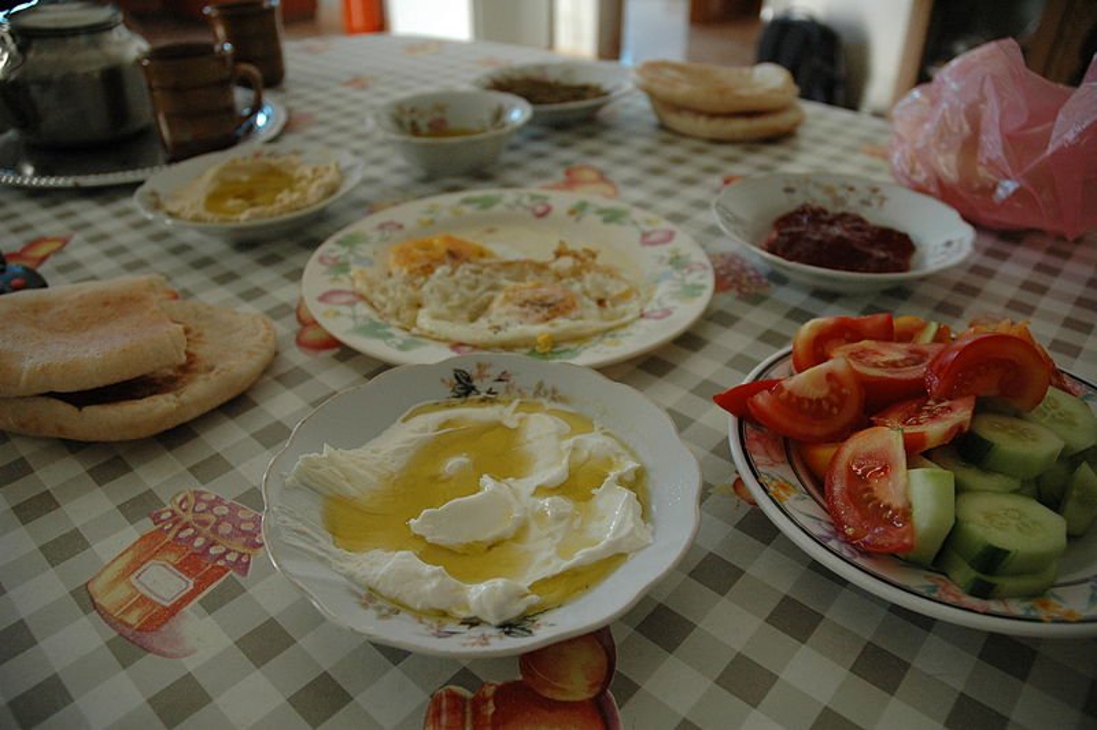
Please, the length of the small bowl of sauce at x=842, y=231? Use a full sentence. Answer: The longest side of the small bowl of sauce at x=842, y=231 is approximately 178 millimeters.
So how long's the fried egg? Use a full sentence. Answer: Lengthwise, the fried egg comes in at around 179 millimeters.
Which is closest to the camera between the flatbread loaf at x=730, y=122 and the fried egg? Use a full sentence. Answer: Of the flatbread loaf at x=730, y=122 and the fried egg, the lower depth value goes to the fried egg.
